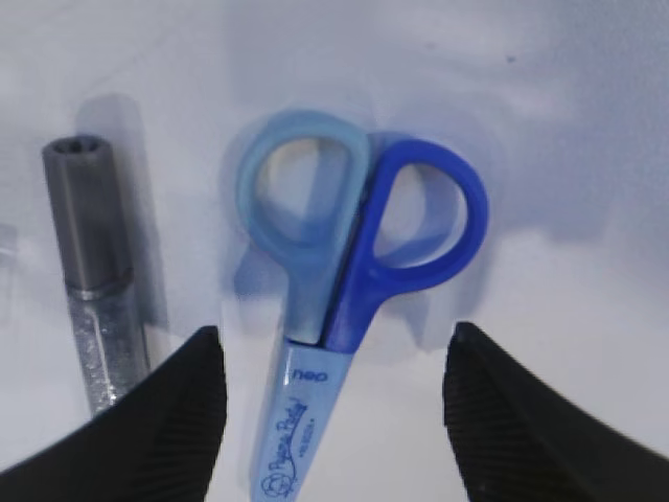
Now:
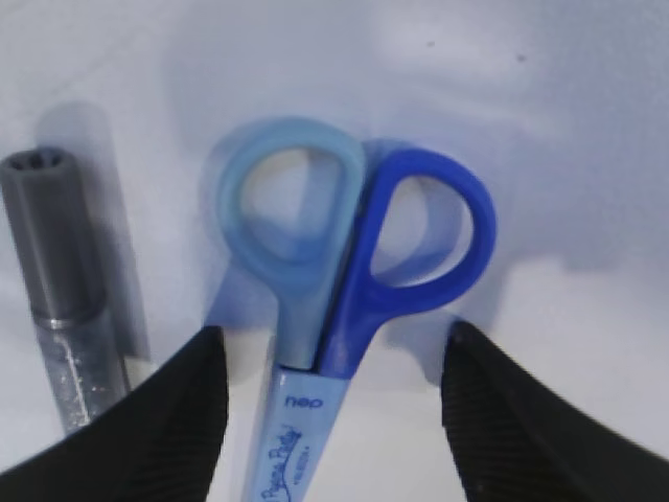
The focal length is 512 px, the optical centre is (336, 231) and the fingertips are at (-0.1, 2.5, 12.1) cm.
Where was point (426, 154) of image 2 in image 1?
[425, 144]
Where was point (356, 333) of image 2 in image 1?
[360, 310]
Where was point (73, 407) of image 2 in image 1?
[98, 375]
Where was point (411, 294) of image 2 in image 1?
[410, 274]
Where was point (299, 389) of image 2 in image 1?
[306, 363]
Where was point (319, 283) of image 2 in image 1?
[326, 264]
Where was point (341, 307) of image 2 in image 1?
[346, 286]
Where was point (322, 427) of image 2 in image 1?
[327, 400]
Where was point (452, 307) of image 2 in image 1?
[447, 286]
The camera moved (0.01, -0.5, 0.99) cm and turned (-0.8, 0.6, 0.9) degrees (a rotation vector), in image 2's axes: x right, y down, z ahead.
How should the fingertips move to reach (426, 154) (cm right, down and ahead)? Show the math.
In image 1: (425, 144)
Lens distortion: small
With the camera's turn undone = (425, 144) rotated by (0.8, -0.6, -0.9) degrees = (418, 135)
Disparity in y = 135 − 154 = -19 px
Pixels from centre = 135 − 231 = -96 px
Depth = (focal length × move down − pixels from centre × move ahead) / disparity = (512 × (-0.5) − (-96) × 0.99) / (-19) = (-256 − (-95.04)) / (-19) = -160.96 / (-19) = 8.5 cm
Right of the camera = (x − centre x) × depth / focal length = (426 − 336) × 8.5 / 512 = 1.5 cm
Down from the camera = (y − centre y) × depth / focal length = (154 − 231) × 8.5 / 512 = -1.3 cm
From the fingertips = (right, down, depth) − fingertips = (1.5, -1.3, 8.5) − (-0.1, 2.5, 12.1) = (1.6, -3.8, -3.6) cm
Would closing now pinch that exact spot? no
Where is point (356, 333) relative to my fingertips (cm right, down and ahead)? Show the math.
In image 1: (360, 310)
Lens distortion: small
With the camera's turn undone = (360, 310) rotated by (0.8, -0.6, -0.9) degrees = (356, 302)
Disparity in y = 302 − 333 = -31 px
Pixels from centre = 302 − 231 = 71 px
Depth = (focal length × move down − pixels from centre × move ahead) / disparity = (512 × (-0.5) − 71 × 0.99) / (-31) = (-256 − 70.29) / (-31) = -326.29 / (-31) = 10.5 cm
Right of the camera = (x − centre x) × depth / focal length = (356 − 336) × 10.5 / 512 = 0.4 cm
Down from the camera = (y − centre y) × depth / focal length = (333 − 231) × 10.5 / 512 = 2.1 cm
From the fingertips = (right, down, depth) − fingertips = (0.4, 2.1, 10.5) − (-0.1, 2.5, 12.1) = (0.5, -0.4, -1.6) cm
Would closing now pinch that exact spot? maybe
